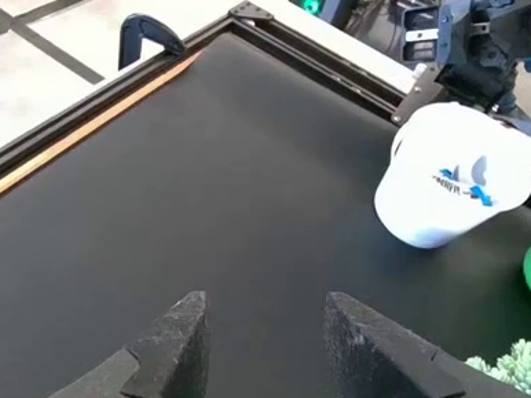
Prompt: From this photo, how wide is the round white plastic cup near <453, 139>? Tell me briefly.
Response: Best guess: 137 millimetres.

